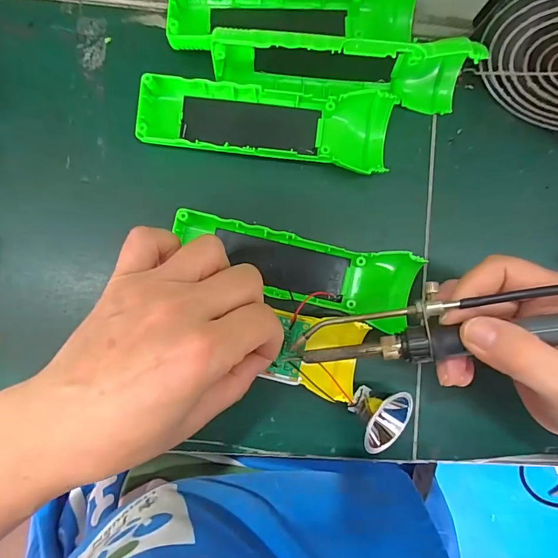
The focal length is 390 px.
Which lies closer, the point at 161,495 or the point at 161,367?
the point at 161,367

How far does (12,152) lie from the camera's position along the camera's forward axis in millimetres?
257

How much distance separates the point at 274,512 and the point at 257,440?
0.062m

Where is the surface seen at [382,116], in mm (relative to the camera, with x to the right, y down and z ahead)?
(69, -108, 257)

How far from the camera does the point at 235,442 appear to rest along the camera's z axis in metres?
0.263

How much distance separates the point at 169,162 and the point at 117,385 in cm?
15.8

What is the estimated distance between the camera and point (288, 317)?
0.789 feet

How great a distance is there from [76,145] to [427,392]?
0.294 m

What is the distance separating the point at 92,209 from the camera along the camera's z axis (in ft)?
0.858

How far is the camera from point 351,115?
25.6cm

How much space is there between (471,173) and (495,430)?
0.183 metres

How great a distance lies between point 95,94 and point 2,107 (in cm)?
6.2

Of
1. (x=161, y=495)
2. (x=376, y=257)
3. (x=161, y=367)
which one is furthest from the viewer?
(x=376, y=257)

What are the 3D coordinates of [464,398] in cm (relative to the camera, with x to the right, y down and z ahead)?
(13.0, 8.4, 27.0)

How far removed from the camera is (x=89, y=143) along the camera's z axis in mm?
260

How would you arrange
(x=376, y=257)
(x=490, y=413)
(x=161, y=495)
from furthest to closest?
(x=490, y=413) > (x=376, y=257) > (x=161, y=495)

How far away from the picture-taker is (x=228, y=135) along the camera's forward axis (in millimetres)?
260

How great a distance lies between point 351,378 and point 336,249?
0.283 feet

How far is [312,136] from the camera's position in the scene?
0.843 ft

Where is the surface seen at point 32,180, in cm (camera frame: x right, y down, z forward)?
(-16.3, -6.5, 25.5)

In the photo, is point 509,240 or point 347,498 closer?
point 347,498

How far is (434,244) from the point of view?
274mm

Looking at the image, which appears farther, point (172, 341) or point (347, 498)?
point (347, 498)
